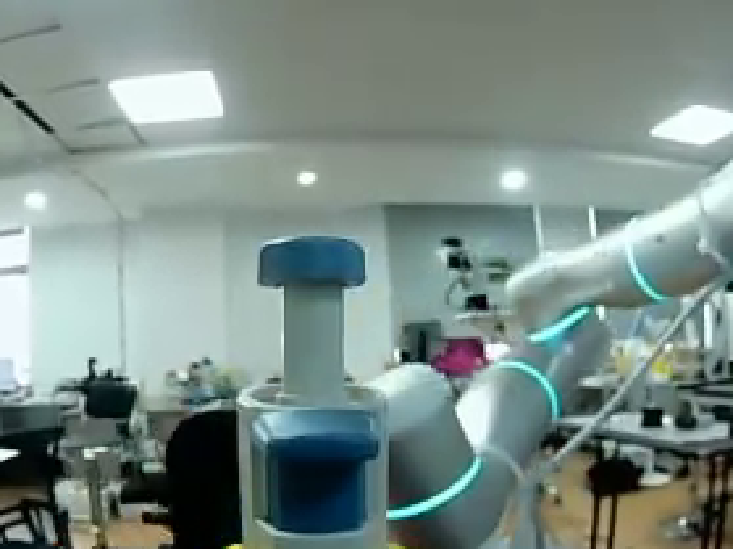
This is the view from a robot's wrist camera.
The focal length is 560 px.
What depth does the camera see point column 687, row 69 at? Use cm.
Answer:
Approximately 284.3 cm.
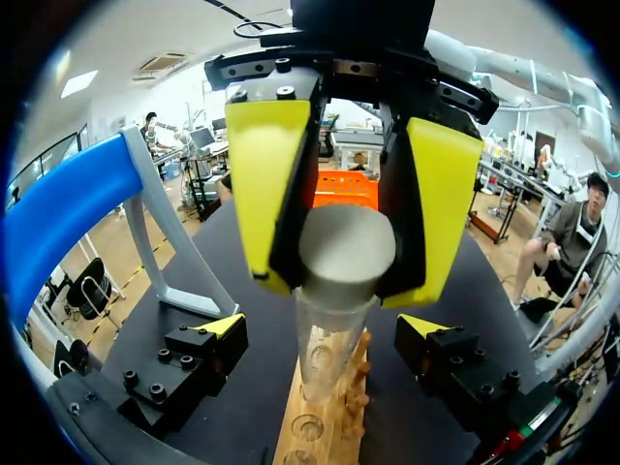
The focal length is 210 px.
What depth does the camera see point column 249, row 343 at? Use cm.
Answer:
Approximately 23.9 cm.
